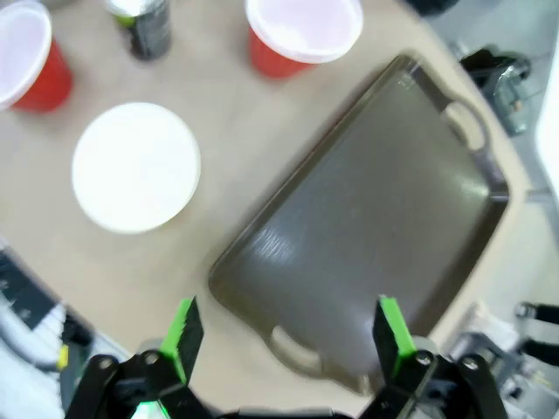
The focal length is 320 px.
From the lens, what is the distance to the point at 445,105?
1.256 ft

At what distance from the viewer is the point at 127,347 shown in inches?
12.18

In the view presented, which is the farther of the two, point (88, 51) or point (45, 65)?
point (88, 51)

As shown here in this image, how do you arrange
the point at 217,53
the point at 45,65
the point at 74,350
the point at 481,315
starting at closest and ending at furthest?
1. the point at 45,65
2. the point at 217,53
3. the point at 74,350
4. the point at 481,315

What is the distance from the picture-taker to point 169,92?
0.301 metres

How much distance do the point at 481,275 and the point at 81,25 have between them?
658 millimetres

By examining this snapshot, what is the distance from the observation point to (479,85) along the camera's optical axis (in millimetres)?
1271

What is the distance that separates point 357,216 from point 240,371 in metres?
0.232

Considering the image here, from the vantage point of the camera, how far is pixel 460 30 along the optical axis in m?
1.482

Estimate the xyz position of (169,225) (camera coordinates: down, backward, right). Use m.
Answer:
(0.009, -0.313, -0.118)

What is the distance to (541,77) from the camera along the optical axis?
1560mm

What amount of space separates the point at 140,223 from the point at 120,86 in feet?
0.504

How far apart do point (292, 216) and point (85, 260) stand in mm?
232

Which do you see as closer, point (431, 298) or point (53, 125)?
point (53, 125)

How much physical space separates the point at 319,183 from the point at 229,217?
0.345 feet

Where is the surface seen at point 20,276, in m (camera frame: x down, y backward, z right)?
(0.096, -0.376, -0.422)

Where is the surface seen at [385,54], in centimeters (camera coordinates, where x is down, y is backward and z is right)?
(-21.2, -36.3, 13.3)

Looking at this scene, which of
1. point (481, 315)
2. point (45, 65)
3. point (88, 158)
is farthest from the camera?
point (481, 315)

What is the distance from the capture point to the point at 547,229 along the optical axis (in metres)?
1.835

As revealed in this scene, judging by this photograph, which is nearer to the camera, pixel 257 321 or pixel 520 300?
pixel 257 321

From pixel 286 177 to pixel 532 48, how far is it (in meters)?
2.666

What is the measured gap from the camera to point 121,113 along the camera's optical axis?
9.77 inches

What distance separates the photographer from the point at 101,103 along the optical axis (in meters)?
0.283
